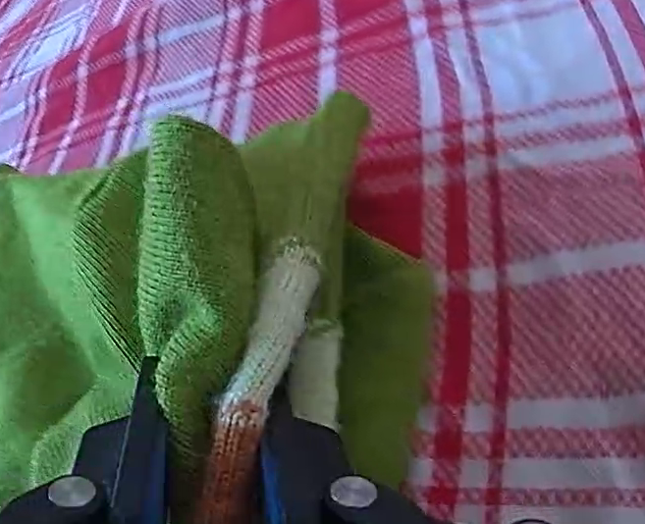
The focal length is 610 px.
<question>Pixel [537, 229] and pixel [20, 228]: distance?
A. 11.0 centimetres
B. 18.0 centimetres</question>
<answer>B</answer>
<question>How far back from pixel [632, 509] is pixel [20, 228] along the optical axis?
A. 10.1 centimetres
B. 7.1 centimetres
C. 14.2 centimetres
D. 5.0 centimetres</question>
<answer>A</answer>
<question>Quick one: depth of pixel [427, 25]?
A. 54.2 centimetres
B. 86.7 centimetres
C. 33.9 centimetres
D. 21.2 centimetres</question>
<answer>D</answer>
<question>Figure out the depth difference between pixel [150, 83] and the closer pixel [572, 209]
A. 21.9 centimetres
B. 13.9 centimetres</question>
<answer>B</answer>
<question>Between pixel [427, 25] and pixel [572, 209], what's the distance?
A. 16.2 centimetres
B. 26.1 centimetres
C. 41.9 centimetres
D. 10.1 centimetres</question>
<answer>D</answer>
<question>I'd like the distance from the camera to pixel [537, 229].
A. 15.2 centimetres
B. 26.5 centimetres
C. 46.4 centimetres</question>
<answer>A</answer>
